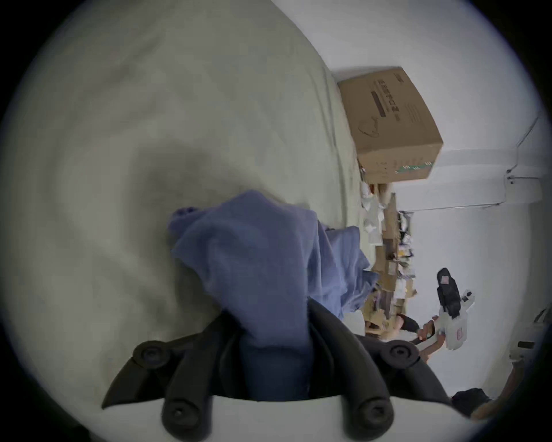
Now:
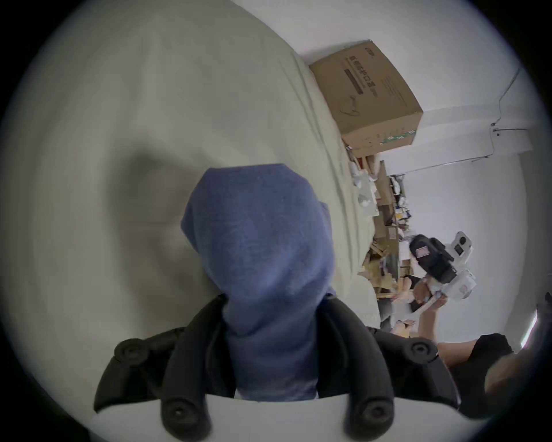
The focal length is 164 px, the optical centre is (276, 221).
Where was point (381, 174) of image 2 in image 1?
[390, 205]
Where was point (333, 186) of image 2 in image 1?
[340, 193]
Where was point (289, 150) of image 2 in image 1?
[296, 135]
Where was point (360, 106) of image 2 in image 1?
[380, 129]
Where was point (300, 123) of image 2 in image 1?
[315, 119]
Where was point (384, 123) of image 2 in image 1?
[402, 149]
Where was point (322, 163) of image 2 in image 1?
[332, 166]
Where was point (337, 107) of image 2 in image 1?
[358, 127]
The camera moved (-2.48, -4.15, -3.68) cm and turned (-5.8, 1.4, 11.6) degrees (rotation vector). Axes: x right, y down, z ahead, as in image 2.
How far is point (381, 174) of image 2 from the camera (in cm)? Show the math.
Same point in image 1: (390, 205)
Lens distortion: too large to triangulate
Estimated depth ≈ 159.5 cm
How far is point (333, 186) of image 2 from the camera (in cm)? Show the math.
Same point in image 1: (340, 193)
Lens distortion: small
Corrected for the turn = (340, 193) rotated by (5.8, -1.4, -11.6) degrees = (328, 164)
Disparity in y = 164 - 186 = -22 px
Pixels from centre = 164 - 221 = -57 px
Depth = (focal length × move down - pixels from centre × move ahead) / disparity = (164 × (-4.15) - (-57) × (-3.68)) / (-22) = (-680.6 - 209.76) / (-22) = -890.36 / (-22) = 40.5 cm
